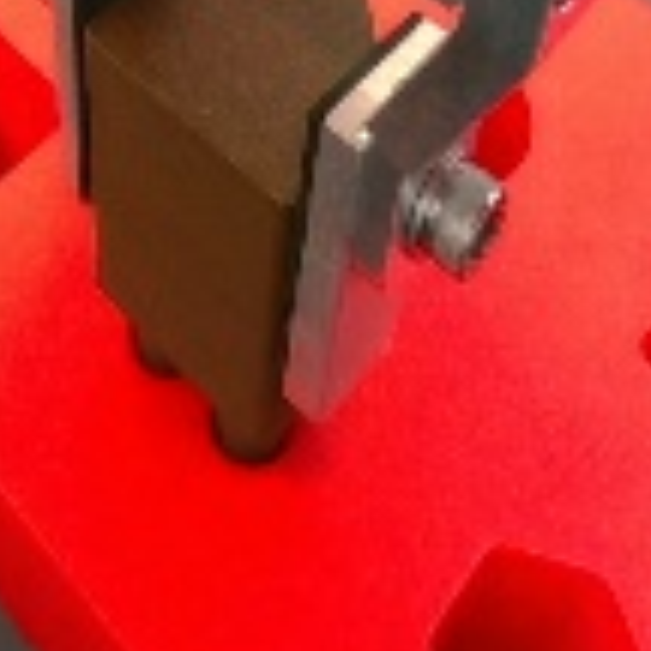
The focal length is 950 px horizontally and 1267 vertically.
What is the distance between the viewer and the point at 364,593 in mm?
148

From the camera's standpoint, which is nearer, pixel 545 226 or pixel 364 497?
pixel 364 497

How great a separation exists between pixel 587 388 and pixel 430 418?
2.9cm

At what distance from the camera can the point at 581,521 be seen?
0.530ft

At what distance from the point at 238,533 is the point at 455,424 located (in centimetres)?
4.1

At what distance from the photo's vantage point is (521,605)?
0.543ft

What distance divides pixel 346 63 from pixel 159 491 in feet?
0.190

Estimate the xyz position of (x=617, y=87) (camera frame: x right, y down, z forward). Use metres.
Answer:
(0.059, -0.037, 0.213)

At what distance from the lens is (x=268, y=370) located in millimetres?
137

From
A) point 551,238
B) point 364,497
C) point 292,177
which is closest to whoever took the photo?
point 292,177

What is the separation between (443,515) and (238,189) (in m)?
0.059

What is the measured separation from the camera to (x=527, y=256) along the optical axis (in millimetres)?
186

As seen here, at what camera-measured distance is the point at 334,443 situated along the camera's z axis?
0.160 meters

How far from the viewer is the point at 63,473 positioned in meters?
0.150

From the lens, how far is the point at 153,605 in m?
0.142

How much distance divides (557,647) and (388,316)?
62mm

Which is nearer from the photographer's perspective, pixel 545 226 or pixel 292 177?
pixel 292 177

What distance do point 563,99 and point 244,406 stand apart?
98 mm

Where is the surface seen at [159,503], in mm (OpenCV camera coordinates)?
(-27, 21, 150)

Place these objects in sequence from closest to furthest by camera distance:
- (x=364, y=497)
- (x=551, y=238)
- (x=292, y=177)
(x=292, y=177), (x=364, y=497), (x=551, y=238)

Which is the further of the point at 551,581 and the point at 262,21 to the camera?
the point at 551,581

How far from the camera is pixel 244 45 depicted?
13.2cm

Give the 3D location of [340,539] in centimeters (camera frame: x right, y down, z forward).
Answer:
(0.2, 2.6, 15.2)
